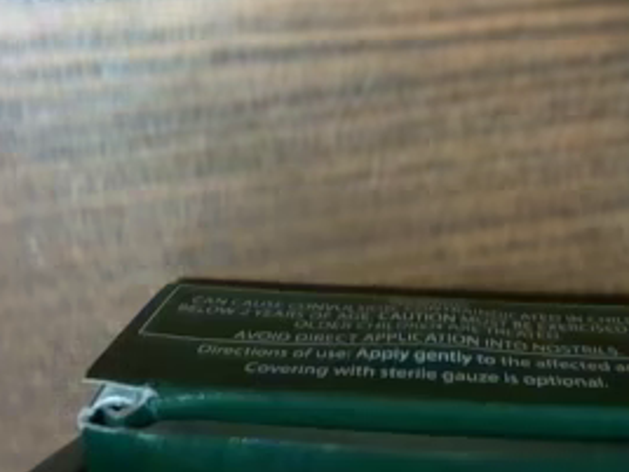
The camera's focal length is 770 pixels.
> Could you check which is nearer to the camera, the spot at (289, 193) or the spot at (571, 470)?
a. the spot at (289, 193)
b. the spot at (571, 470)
b
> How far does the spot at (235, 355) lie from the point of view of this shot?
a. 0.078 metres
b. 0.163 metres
a
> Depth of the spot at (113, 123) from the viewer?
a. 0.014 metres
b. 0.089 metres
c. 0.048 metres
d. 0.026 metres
b
